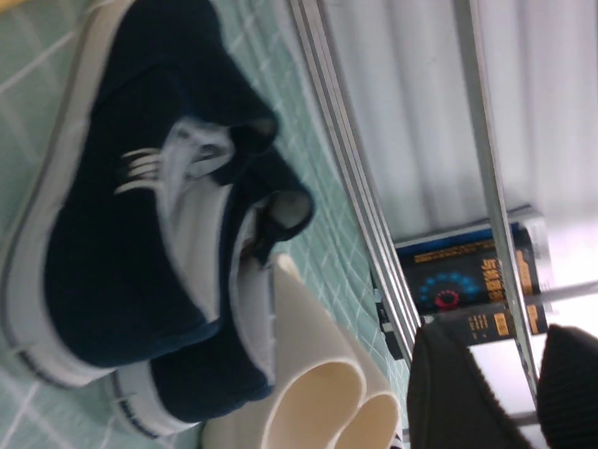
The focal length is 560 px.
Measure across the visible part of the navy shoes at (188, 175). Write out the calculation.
True size: about 18.0 cm
Edges: (114, 387), (231, 57)
Apparent size = sqrt((231 - 114)^2 + (387 - 57)^2) = 350 px
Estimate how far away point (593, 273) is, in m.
0.849
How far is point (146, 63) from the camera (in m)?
0.272
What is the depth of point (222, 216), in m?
0.287
